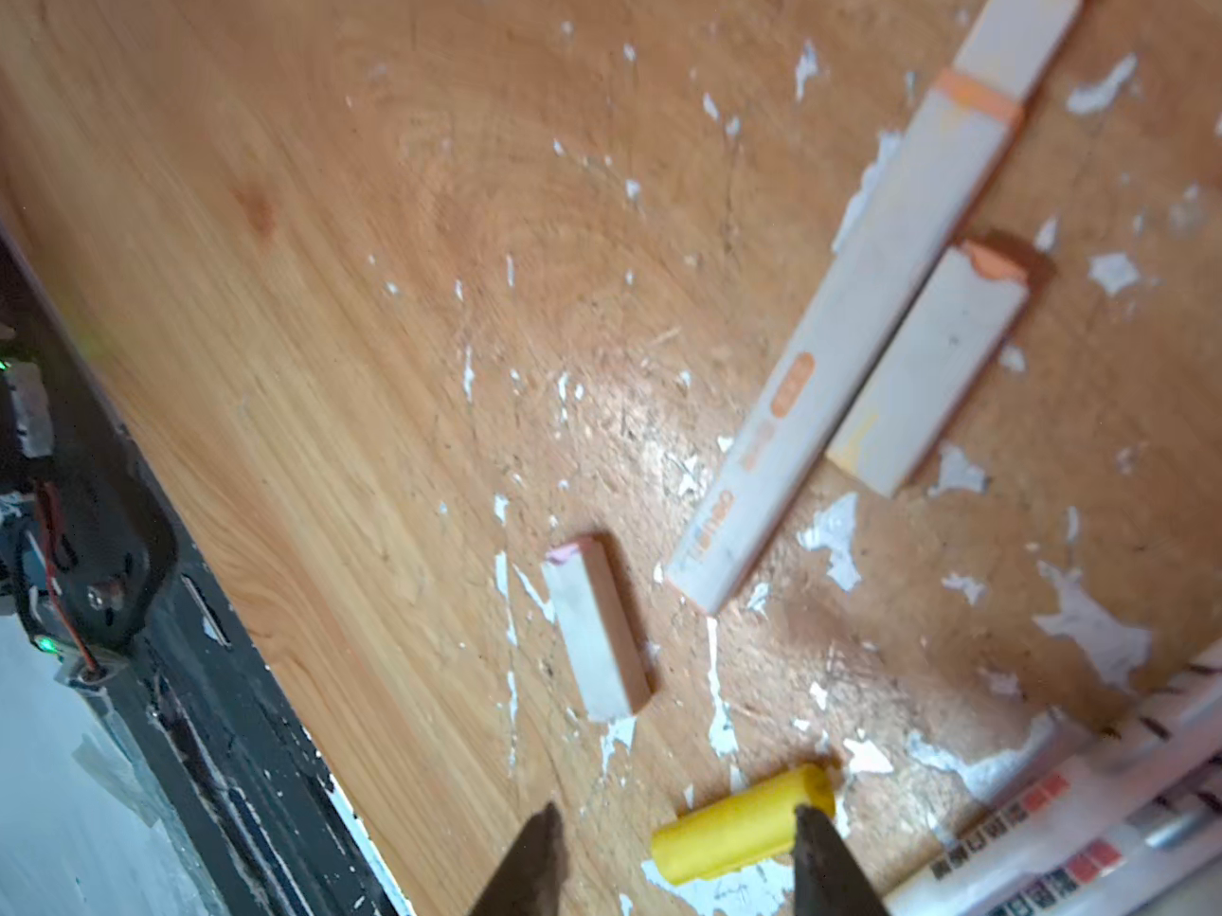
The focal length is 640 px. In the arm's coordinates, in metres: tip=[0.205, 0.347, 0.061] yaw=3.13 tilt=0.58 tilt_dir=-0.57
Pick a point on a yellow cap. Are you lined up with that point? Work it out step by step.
Yellow cap: at (738, 830)
Where the gripper would land: (772, 704)
Offset right in the picture ≈ -0.005 m
Offset up in the picture ≈ -0.025 m
Picture right, in the arm's axes = (cos(yaw), sin(yaw)) = (cos(3.13), sin(3.13)) = (-1.000, 0.012)
Picture up, in the arm's axes = (-sin(yaw), cos(yaw)) = (-0.012, -1.000)
Move = offset right × picture right + offset up × picture up = -0.005 × (-1.000, 0.012) + (-0.025) × (-0.012, -1.000) = (0.005, 0.025) m
Target = tip + move = (0.205, 0.347) + (0.005, 0.025) = (0.210, 0.372) m
Length of the move = √(0.005² + 0.025²) = 0.025 m
Lined up (within 0.02 m)? 0.025 ≥ 0.02, so no
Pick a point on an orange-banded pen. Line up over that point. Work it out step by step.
Orange-banded pen: at (860, 264)
Where the gripper would land: (772, 704)
Offset right in the picture ≈ 0.016 m
Offset up in the picture ≈ 0.080 m
Picture right, in the arm's axes = (cos(yaw), sin(yaw)) = (cos(3.13), sin(3.13)) = (-1.000, 0.012)
Picture up, in the arm's axes = (-sin(yaw), cos(yaw)) = (-0.012, -1.000)
Move = offset right × picture right + offset up × picture up = 0.016 × (-1.000, 0.012) + 0.080 × (-0.012, -1.000) = (-0.017, -0.080) m
Target = tip + move = (0.205, 0.347) + (-0.017, -0.080) = (0.188, 0.267) m
Length of the move = √((-0.017)² + (-0.080)²) = 0.082 m
Lined up already (within 0.02 m)? 0.082 ≥ 0.02, so no
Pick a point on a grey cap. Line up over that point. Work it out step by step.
Grey cap: at (599, 633)
Where the gripper would land: (772, 704)
Offset right in the picture ≈ -0.037 m
Offset up in the picture ≈ 0.012 m
Picture right, in the arm's axes = (cos(yaw), sin(yaw)) = (cos(3.13), sin(3.13)) = (-1.000, 0.012)
Picture up, in the arm's axes = (-sin(yaw), cos(yaw)) = (-0.012, -1.000)
Move = offset right × picture right + offset up × picture up = -0.037 × (-1.000, 0.012) + 0.012 × (-0.012, -1.000) = (0.037, -0.012) m
Target = tip + move = (0.205, 0.347) + (0.037, -0.012) = (0.242, 0.335) m
Length of the move = √(0.037² + (-0.012)²) = 0.039 m
Lined up already (within 0.02 m)? 0.039 ≥ 0.02, so no
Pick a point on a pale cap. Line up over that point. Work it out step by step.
Pale cap: at (929, 371)
Where the gripper would land: (772, 704)
Offset right in the picture ≈ 0.027 m
Offset up in the picture ≈ 0.064 m
Picture right, in the arm's axes = (cos(yaw), sin(yaw)) = (cos(3.13), sin(3.13)) = (-1.000, 0.012)
Picture up, in the arm's axes = (-sin(yaw), cos(yaw)) = (-0.012, -1.000)
Move = offset right × picture right + offset up × picture up = 0.027 × (-1.000, 0.012) + 0.064 × (-0.012, -1.000) = (-0.028, -0.064) m
Target = tip + move = (0.205, 0.347) + (-0.028, -0.064) = (0.177, 0.283) m
Length of the move = √((-0.028)² + (-0.064)²) = 0.070 m
Lined up already (within 0.02 m)? 0.070 ≥ 0.02, so no
